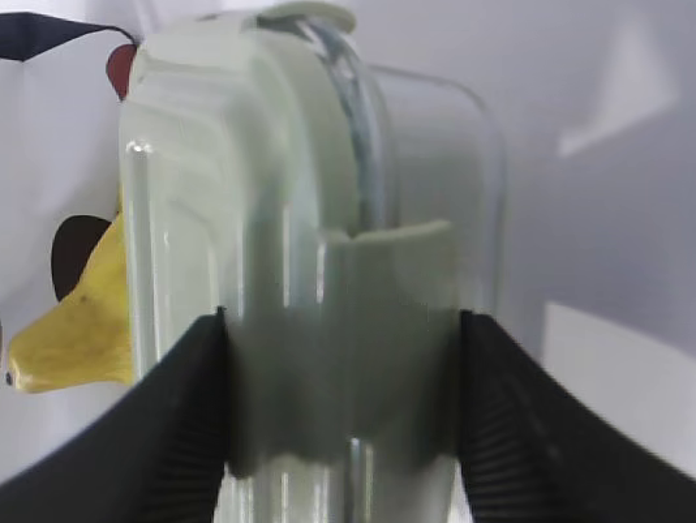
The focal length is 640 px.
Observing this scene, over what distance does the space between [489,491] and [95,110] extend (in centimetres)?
27.2

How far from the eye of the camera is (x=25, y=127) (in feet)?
0.952

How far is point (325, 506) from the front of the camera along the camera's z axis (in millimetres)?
105

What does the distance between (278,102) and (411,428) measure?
57 mm

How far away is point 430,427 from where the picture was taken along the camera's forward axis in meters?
0.109

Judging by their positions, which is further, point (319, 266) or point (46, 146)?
point (46, 146)

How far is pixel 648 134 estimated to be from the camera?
110 millimetres

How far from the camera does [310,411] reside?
4.05 inches

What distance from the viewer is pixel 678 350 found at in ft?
0.380

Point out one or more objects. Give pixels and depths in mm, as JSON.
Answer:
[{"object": "pear", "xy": [78, 322], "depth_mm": 225}, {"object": "box", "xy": [256, 164], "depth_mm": 102}]

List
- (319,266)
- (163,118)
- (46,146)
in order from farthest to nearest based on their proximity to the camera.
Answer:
(46,146)
(163,118)
(319,266)

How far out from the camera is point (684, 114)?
0.104 metres

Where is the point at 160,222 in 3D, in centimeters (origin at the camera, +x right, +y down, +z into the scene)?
(-4.3, -0.9, 14.8)

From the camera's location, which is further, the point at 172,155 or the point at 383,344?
the point at 172,155

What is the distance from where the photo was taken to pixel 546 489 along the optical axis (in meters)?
0.072

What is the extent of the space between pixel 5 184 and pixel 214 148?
20.5 cm

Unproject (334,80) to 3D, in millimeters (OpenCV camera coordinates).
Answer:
(-2, -29, 99)

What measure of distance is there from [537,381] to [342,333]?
29mm
